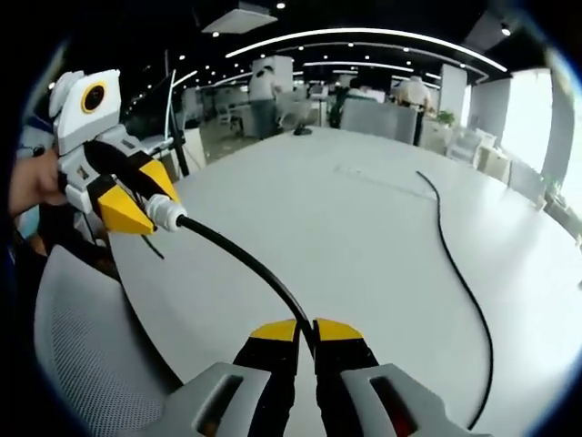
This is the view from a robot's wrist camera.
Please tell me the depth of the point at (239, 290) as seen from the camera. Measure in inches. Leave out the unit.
9.7

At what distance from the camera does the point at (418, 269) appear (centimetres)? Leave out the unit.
25.7

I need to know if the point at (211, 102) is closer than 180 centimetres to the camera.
no

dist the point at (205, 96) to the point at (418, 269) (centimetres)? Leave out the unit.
598.0

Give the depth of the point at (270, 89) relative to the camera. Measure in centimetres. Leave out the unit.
292.5

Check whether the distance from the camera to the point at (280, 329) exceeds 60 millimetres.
yes

